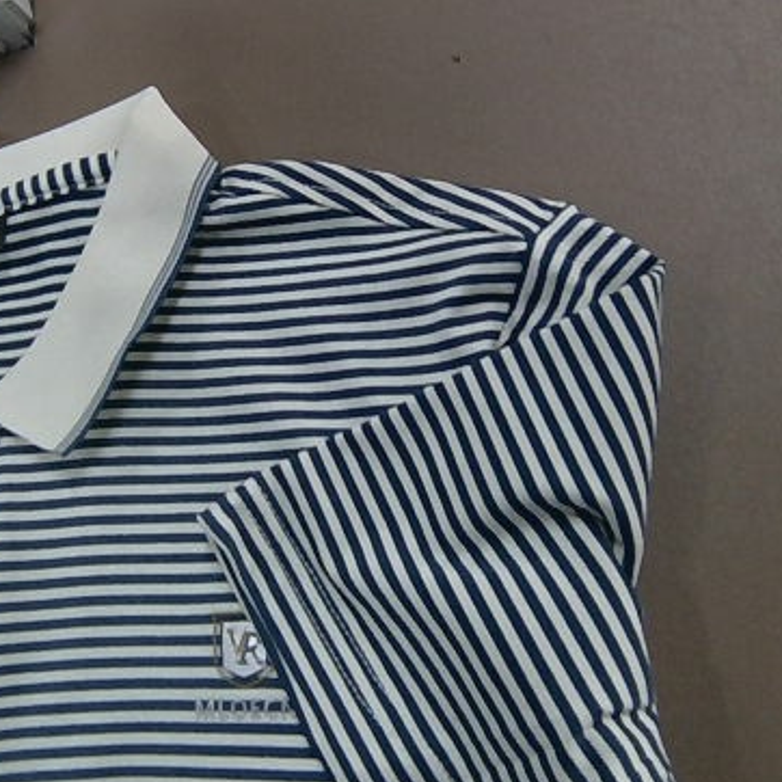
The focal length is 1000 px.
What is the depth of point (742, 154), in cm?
29.6
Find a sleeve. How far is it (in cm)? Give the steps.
Position in the image: (430, 569)
Edge pixels: (221, 558), (642, 532)
Size in pixels = sqrt((642 - 221)^2 + (558 - 532)^2) = 422 px
Real size: about 11.9 cm
Depth = focal length * real size / size in pixels = 1000 * 11.9 / 422 = 28.2 cm
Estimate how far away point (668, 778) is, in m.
0.243
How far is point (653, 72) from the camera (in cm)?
31.2
